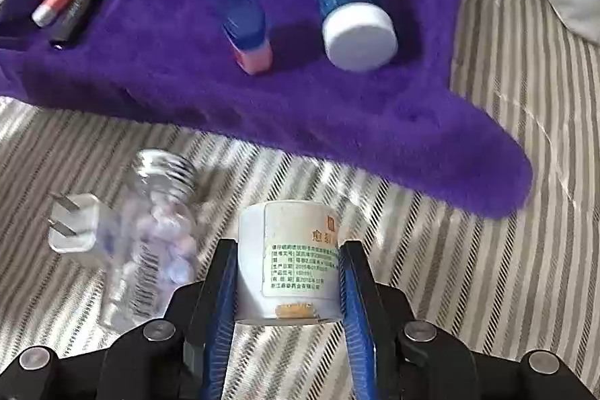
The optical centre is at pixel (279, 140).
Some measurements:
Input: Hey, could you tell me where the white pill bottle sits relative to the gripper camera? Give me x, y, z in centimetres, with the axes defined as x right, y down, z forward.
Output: [0.0, 2.8, 9.9]
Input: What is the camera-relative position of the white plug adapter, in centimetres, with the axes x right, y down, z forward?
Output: [-9.8, 3.5, 16.7]
